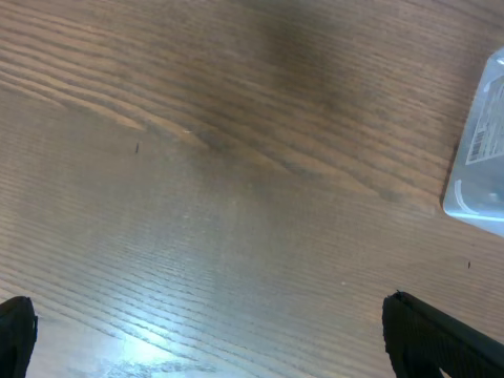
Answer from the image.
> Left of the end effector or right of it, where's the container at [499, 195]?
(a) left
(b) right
(b)
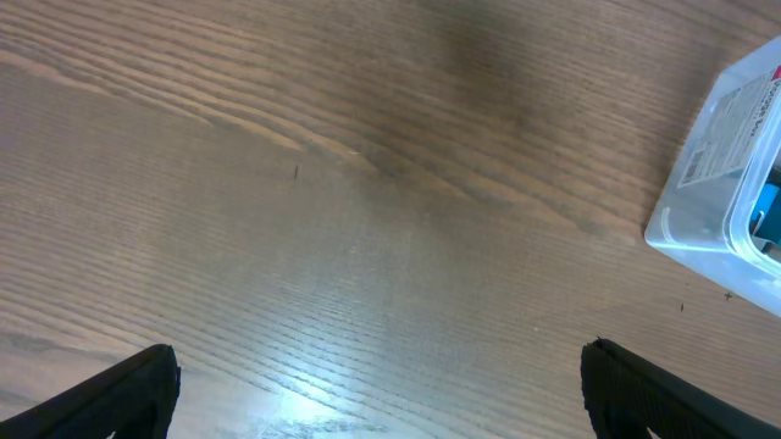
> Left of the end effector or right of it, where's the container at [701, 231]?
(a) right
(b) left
(a)
